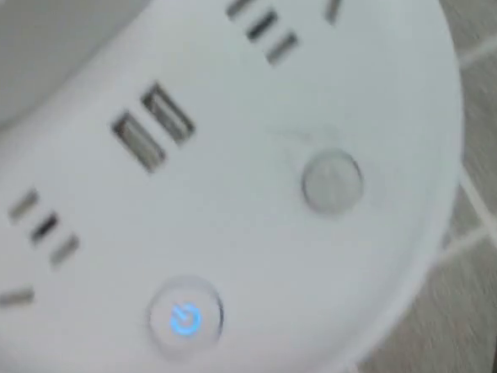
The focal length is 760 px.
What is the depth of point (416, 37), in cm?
16.4
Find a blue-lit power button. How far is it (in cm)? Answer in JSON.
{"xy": [185, 318], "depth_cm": 16.2}
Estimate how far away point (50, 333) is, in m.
0.164
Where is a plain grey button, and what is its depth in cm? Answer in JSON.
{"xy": [331, 180], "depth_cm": 16.2}
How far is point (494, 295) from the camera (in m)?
0.193
